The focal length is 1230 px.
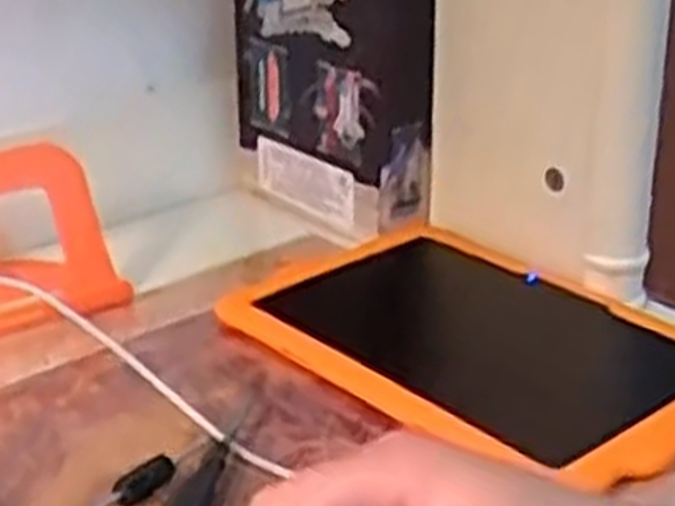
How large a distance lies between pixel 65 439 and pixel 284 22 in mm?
348

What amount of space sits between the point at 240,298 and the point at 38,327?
0.118 m

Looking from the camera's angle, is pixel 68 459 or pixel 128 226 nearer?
pixel 68 459

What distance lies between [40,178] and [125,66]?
15.8cm

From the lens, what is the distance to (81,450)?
59.4 centimetres

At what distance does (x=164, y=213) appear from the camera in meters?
0.920

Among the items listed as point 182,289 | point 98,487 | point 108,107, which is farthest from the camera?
point 108,107

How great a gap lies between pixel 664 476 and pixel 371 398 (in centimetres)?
15.1

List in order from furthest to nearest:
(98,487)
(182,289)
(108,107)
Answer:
(108,107) → (182,289) → (98,487)

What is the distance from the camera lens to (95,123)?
861 mm

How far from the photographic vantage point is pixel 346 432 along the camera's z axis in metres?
0.625

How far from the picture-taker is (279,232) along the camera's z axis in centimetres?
90.5

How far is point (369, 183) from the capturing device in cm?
81.3

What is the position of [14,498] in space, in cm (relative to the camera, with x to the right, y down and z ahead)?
(-14.9, 11.4, 56.8)

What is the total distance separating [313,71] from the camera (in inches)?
32.67

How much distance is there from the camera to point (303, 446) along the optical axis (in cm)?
60.5

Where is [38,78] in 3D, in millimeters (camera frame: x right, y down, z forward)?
(-199, -116, 809)

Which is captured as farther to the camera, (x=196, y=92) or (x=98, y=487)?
(x=196, y=92)

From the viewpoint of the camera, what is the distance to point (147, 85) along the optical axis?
2.857ft

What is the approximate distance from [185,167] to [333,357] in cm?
29.0

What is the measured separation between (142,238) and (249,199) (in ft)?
0.285

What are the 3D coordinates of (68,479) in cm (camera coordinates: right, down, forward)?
(-12.7, 10.7, 57.9)

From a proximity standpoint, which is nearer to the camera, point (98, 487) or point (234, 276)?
point (98, 487)
